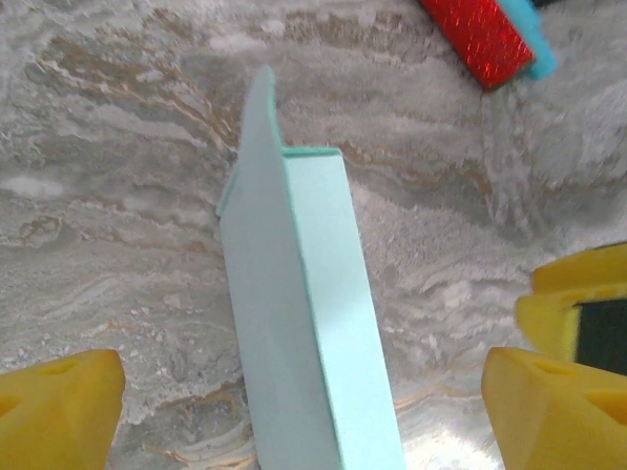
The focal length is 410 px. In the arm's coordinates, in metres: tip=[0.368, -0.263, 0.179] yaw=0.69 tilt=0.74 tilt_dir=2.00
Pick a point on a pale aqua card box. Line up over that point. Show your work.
Pale aqua card box: pixel (306, 323)
Spot straight below the gripper: (248, 349)
Gap right in the picture ≈ 0.007 m
Gap up in the picture ≈ 0.011 m
Picture right, in the arm's axes = (cos(yaw), sin(yaw)) = (cos(0.69), sin(0.69)) = (0.771, 0.637)
Picture up, in the arm's axes = (-sin(yaw), cos(yaw)) = (-0.637, 0.771)
Move = gap right × picture right + gap up × picture up = 0.007 × (0.771, 0.637) + 0.011 × (-0.637, 0.771) = (-0.002, 0.013) m
New position = tip + move = (0.368, -0.263) + (-0.002, 0.013) = (0.366, -0.250) m
Length of the move = √((-0.002)² + 0.013²) = 0.013 m
Lined up to begin with (within 0.02 m)? 0.013 < 0.02, so yes
